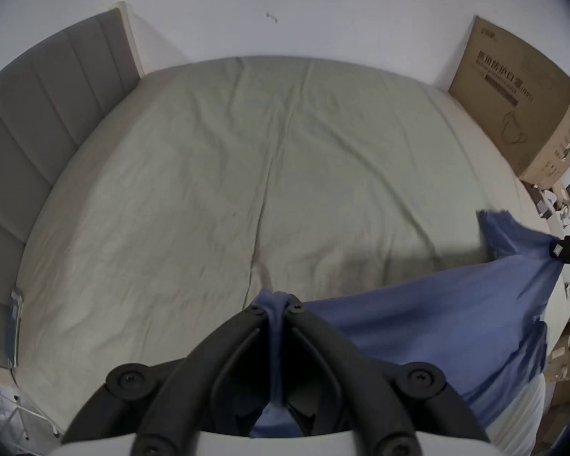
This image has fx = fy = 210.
Which of the spot at (x=345, y=128) and the spot at (x=360, y=84) is at the front, depth-wise?
I'd say the spot at (x=345, y=128).
If you measured from the camera, would the spot at (x=249, y=221) or the spot at (x=185, y=136) be closer?
The spot at (x=249, y=221) is nearer the lens.
depth check: the spot at (x=175, y=311) beyond the spot at (x=101, y=191)? Return a boolean.
False
How far away from the viewer does the spot at (x=130, y=245) sit in centimeters?
Roughly 24 centimetres from the viewpoint.
